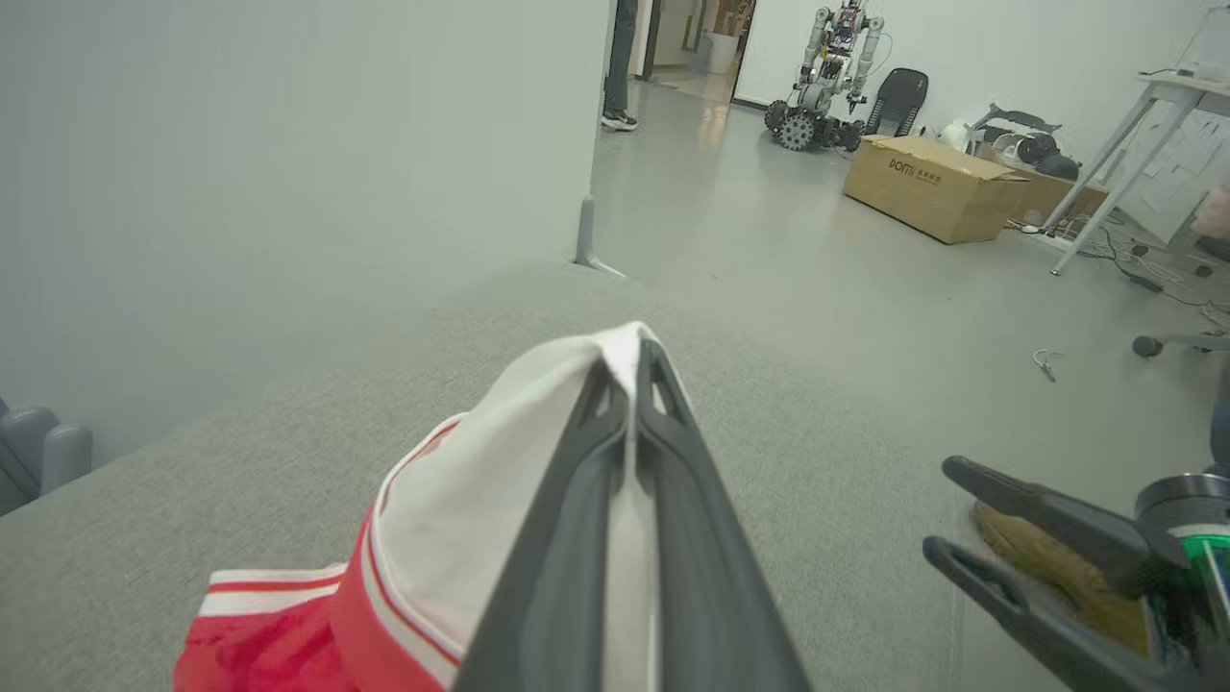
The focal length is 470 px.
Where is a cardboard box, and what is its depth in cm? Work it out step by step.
Pixel: (927, 183)
Edges: (859, 150), (1005, 220)
Size in pixels = √((1005 − 859)² + (220 − 150)²) = 162 px
Real size ≈ 73.9 cm
Distance from the camera = focal length × real size ÷ size in pixels = 470 × 73.9 ÷ 162 = 214.4 cm
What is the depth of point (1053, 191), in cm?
236.9
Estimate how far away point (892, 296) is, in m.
1.609
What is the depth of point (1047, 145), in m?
2.618
